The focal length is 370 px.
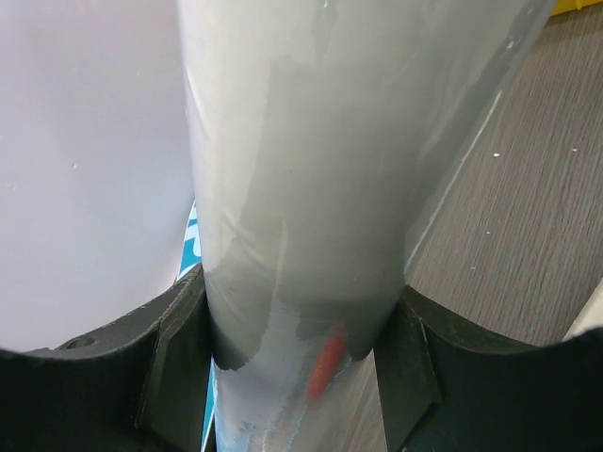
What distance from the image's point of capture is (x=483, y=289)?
307 millimetres

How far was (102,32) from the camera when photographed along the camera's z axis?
59.7 centimetres

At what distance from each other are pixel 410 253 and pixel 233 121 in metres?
0.048

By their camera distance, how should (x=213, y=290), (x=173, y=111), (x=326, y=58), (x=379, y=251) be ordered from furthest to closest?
1. (x=173, y=111)
2. (x=213, y=290)
3. (x=379, y=251)
4. (x=326, y=58)

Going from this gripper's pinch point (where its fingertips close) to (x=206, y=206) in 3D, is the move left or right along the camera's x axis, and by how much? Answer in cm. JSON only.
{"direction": "left", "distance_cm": 1.7}

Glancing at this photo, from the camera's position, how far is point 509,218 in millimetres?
316

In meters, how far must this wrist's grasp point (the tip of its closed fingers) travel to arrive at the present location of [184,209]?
0.630

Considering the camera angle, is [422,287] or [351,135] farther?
[422,287]

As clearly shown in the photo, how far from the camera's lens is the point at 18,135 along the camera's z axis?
1.809 ft

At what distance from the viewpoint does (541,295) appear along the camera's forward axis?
0.277 m

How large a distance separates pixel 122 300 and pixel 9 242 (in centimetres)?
20.1

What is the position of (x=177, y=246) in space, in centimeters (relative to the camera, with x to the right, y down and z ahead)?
(-24.9, 3.6, 73.5)

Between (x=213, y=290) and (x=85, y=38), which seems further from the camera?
(x=85, y=38)

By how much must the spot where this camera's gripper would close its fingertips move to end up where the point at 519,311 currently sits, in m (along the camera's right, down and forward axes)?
(0.171, 0.046, 0.134)

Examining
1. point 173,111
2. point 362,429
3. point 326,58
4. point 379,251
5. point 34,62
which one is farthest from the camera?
point 173,111

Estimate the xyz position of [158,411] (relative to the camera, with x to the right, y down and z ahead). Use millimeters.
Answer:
(-32, 41, 81)

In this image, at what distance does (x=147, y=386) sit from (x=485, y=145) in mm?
372

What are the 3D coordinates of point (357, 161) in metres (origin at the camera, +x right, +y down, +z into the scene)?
(0.009, -0.011, 0.060)

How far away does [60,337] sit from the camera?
629 millimetres

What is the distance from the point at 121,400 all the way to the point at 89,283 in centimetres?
67.8

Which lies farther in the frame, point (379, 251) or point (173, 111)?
point (173, 111)

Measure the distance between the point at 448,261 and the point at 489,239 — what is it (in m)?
0.040

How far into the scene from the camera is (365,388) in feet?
1.136

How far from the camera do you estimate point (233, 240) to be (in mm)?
78

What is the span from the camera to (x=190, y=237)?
26.98 inches

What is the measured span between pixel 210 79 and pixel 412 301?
0.250ft

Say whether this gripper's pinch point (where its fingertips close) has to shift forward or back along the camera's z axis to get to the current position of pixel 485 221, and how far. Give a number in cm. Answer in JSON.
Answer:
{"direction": "forward", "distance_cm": 18.0}
